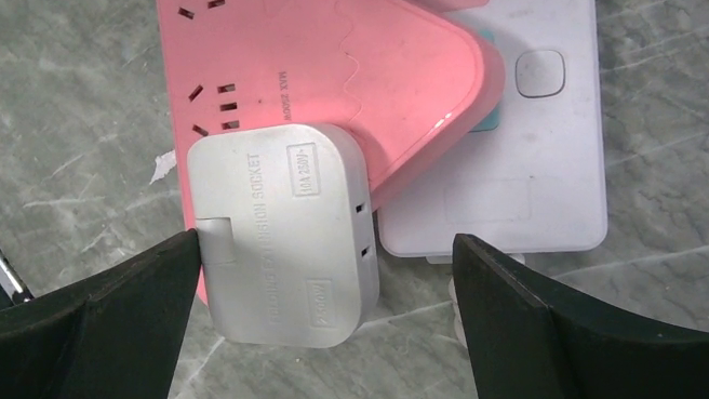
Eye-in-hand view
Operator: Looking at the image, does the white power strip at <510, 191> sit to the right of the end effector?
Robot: yes
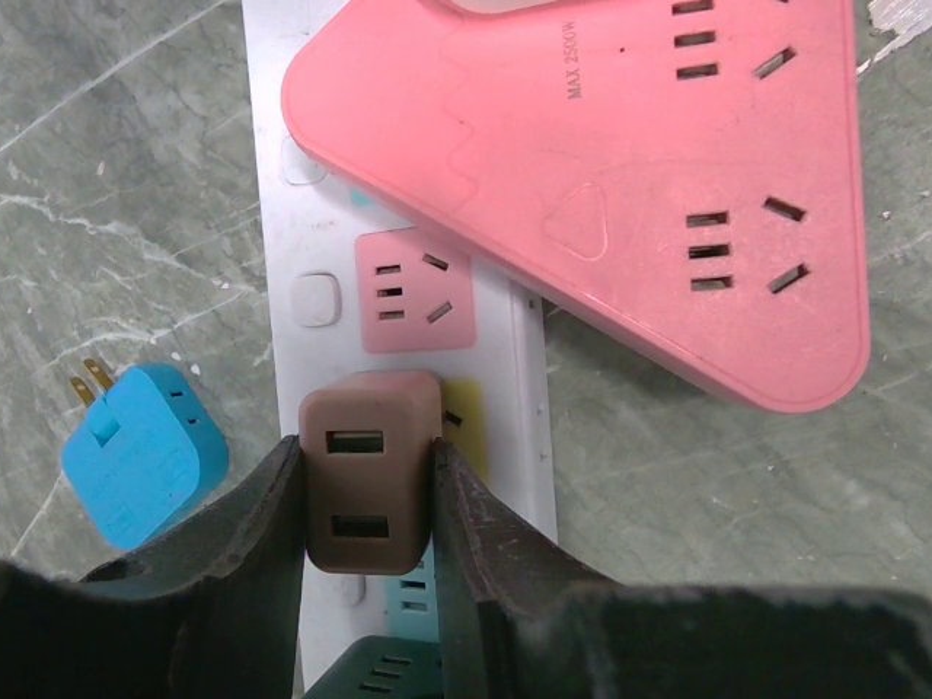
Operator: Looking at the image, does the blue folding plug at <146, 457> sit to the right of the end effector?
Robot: no
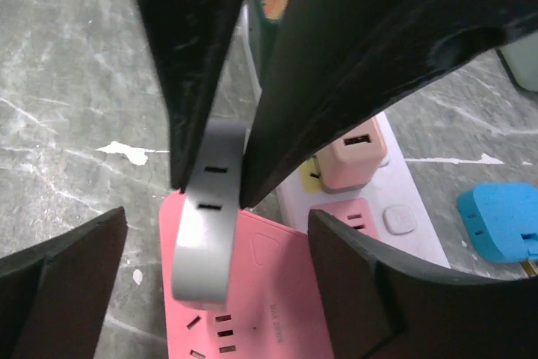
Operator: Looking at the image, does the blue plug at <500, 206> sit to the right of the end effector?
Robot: yes
